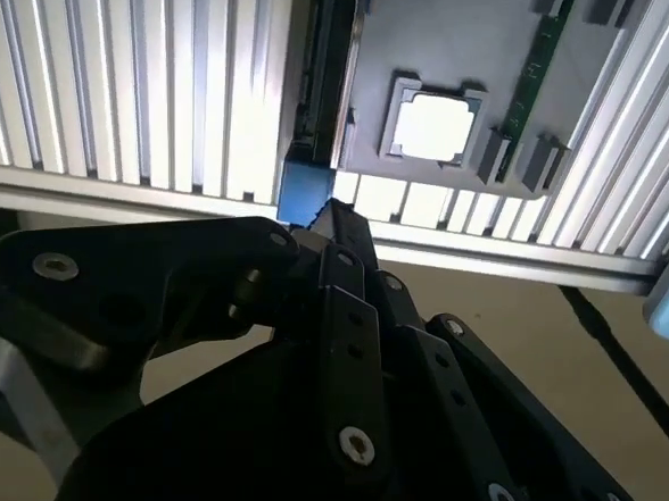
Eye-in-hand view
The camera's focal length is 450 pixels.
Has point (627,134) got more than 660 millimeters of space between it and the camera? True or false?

False.

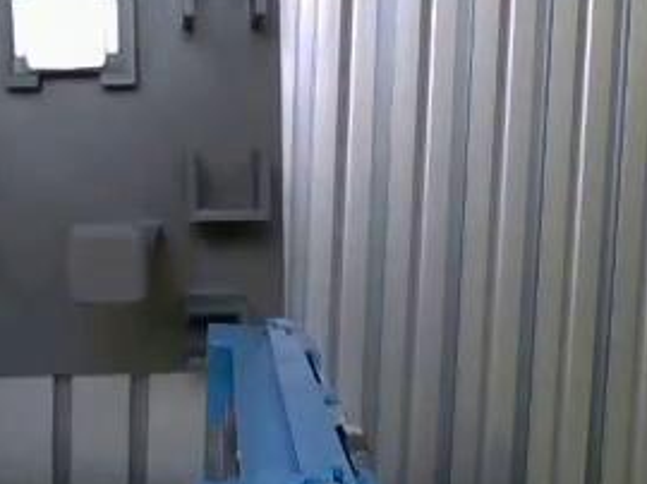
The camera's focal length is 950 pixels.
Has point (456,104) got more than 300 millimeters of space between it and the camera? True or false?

True.

